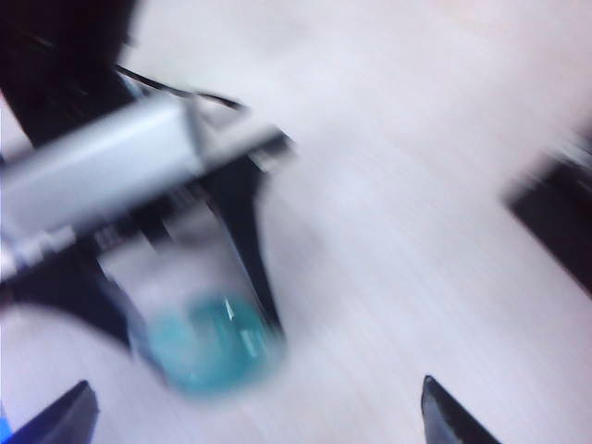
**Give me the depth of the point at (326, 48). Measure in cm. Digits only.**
32.0

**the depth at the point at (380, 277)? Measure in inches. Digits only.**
10.2

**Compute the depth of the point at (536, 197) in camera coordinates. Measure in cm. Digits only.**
23.7

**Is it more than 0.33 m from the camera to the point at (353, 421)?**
No

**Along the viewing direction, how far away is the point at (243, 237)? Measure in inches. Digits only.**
7.9

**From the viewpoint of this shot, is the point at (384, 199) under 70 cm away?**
Yes

